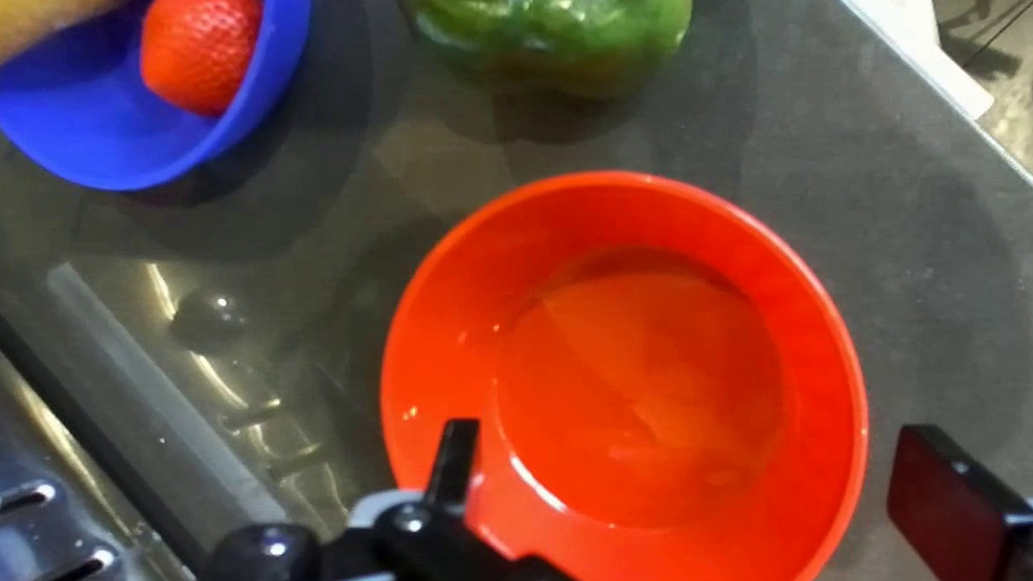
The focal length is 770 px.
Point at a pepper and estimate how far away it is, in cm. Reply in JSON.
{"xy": [554, 35], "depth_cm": 17.1}
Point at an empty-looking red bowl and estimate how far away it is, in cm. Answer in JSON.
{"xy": [634, 392], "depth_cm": 25.6}
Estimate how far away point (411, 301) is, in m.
0.228
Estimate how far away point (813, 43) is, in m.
0.220
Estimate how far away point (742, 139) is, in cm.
23.1
